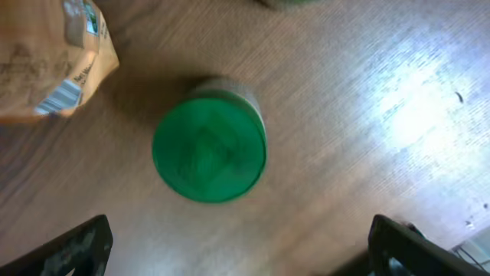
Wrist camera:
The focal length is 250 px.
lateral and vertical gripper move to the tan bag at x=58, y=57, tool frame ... left by 10.4 cm; up by 5.4 cm
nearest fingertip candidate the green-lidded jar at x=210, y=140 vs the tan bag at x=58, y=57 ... the green-lidded jar
